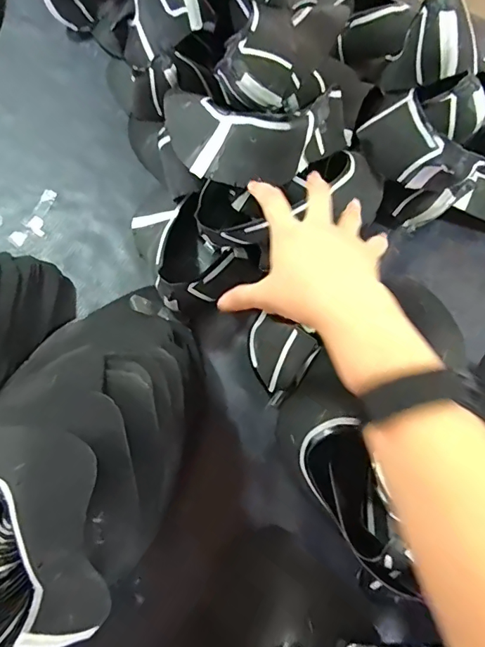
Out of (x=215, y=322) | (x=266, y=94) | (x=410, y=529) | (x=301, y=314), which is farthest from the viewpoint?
(x=215, y=322)

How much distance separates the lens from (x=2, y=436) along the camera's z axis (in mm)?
358

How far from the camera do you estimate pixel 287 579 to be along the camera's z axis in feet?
1.29

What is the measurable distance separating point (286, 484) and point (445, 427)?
0.722ft

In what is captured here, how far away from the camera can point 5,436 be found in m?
0.36

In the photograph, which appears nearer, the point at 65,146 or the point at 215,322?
the point at 215,322

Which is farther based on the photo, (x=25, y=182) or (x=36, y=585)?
(x=25, y=182)

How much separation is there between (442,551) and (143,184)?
48.7 cm

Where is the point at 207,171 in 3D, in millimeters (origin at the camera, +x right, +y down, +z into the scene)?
(-34, -148, 448)

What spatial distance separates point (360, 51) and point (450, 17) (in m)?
0.15

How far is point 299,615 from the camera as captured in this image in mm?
383

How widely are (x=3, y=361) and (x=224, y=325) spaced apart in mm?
224

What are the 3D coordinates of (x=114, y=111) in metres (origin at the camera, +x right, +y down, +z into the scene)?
(-0.172, -0.284, 0.612)

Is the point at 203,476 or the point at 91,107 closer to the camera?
the point at 203,476

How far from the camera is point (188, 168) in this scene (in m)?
0.46

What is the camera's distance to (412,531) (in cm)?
23.5

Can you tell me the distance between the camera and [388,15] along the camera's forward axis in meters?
0.54

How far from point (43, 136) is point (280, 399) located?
45.1 centimetres

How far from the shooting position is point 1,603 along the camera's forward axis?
1.069 ft

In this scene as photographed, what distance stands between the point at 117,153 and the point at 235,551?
18.70 inches

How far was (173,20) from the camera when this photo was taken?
1.551 feet

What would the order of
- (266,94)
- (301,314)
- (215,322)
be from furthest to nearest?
(215,322), (266,94), (301,314)

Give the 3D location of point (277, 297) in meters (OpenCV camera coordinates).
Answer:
(0.024, -0.018, 0.315)
